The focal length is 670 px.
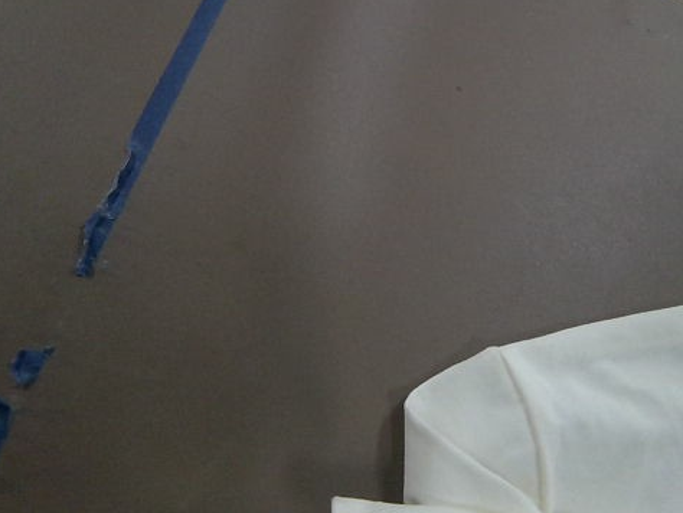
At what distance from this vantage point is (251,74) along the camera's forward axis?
29.9 cm

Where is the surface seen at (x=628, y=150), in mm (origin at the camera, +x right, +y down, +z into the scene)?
(140, -51, 317)

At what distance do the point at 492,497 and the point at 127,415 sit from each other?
0.126 meters

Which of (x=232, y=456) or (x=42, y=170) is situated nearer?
(x=232, y=456)

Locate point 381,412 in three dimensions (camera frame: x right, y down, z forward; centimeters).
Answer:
(1.5, 5.7, 24.7)

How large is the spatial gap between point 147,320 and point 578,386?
0.547 feet

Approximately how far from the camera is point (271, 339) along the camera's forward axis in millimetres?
252

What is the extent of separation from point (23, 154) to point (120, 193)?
40 mm

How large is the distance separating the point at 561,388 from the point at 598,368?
20 mm

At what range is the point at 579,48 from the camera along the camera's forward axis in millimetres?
339

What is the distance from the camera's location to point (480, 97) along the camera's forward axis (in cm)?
31.5

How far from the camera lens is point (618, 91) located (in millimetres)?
331

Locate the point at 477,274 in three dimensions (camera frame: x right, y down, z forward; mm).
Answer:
(57, 8, 276)

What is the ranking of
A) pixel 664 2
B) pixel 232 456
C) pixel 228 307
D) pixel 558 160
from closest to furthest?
pixel 232 456 < pixel 228 307 < pixel 558 160 < pixel 664 2

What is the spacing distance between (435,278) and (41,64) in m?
0.186

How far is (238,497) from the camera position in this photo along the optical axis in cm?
22.8

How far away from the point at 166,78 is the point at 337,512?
0.190 m

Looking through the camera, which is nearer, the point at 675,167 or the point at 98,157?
the point at 98,157

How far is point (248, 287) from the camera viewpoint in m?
0.259

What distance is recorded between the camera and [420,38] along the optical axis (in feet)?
1.061

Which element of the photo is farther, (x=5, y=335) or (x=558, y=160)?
(x=558, y=160)

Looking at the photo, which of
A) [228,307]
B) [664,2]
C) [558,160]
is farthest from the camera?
[664,2]

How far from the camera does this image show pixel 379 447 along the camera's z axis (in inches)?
9.52
